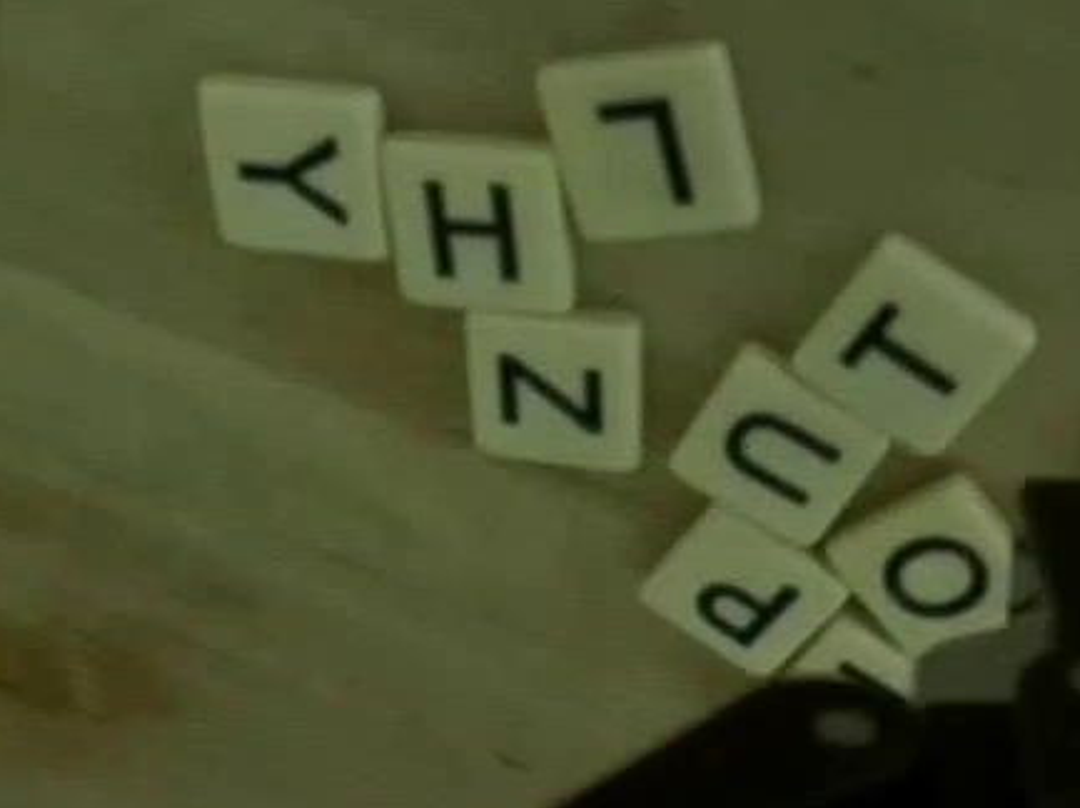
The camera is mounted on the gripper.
Does the tile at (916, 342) have to move left or right to be centred horizontally in the picture?
Answer:
left
Is the tile thinner than 2 inches across? (yes/no)
Answer:
yes
